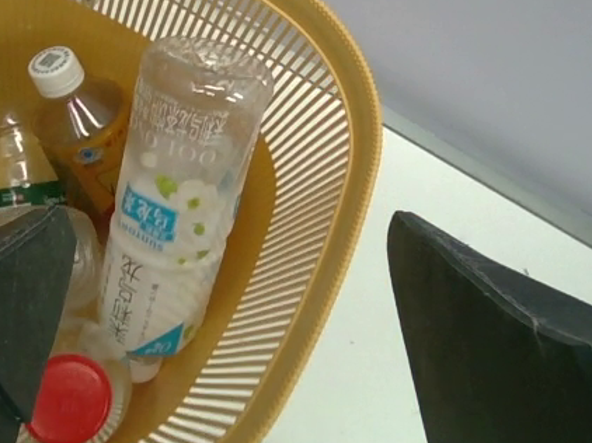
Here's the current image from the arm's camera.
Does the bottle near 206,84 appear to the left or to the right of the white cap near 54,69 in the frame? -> right
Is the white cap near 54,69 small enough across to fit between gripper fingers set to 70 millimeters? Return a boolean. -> true
